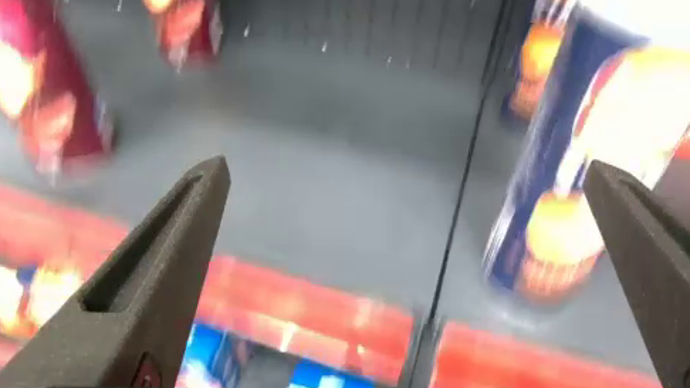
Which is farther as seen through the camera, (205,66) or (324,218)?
(205,66)

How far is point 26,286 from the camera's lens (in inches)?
12.48

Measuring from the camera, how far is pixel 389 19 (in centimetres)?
50.2

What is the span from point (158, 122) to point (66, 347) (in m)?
0.389

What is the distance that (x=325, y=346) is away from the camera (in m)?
0.289

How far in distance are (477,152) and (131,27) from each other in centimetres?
41.9

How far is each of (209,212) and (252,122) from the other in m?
0.328

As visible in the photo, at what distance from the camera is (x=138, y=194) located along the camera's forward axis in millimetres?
371

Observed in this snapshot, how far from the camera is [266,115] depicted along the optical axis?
17.16 inches

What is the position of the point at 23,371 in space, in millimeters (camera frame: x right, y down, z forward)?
(-45, 25, 69)

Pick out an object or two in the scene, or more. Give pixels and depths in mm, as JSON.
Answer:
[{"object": "blue can", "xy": [606, 131], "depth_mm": 204}, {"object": "maroon cans", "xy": [31, 60], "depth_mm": 309}]

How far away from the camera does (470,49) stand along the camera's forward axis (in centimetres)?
48.0

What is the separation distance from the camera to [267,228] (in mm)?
348

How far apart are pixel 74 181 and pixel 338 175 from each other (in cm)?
20.8

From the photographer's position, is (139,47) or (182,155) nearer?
(182,155)

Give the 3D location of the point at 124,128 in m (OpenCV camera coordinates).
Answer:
(-0.194, -0.058, 0.423)

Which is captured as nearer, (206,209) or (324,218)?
(206,209)

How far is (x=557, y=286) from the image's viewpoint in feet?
0.901
